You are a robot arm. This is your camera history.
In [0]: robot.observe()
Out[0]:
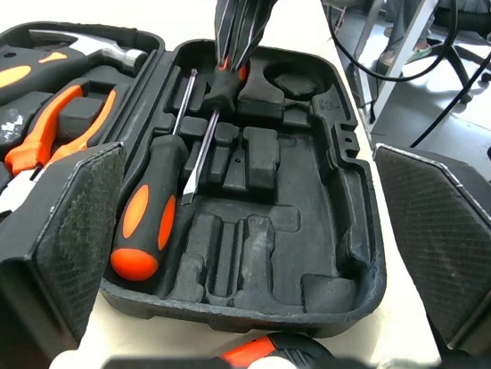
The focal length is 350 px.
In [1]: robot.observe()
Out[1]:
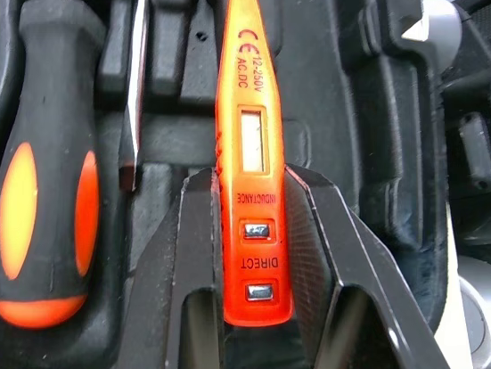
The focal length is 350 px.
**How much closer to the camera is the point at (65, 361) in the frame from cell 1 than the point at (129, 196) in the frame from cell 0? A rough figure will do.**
0.09m

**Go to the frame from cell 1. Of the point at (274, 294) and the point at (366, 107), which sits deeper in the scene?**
the point at (366, 107)

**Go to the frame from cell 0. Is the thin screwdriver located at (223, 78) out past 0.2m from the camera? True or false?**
true

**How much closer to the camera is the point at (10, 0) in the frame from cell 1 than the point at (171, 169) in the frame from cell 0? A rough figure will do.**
0.10m

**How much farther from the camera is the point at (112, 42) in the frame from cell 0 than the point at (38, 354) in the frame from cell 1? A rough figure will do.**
0.19m

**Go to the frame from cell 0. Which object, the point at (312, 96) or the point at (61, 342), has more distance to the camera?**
the point at (312, 96)

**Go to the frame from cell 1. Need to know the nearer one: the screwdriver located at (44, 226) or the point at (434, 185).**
the screwdriver located at (44, 226)

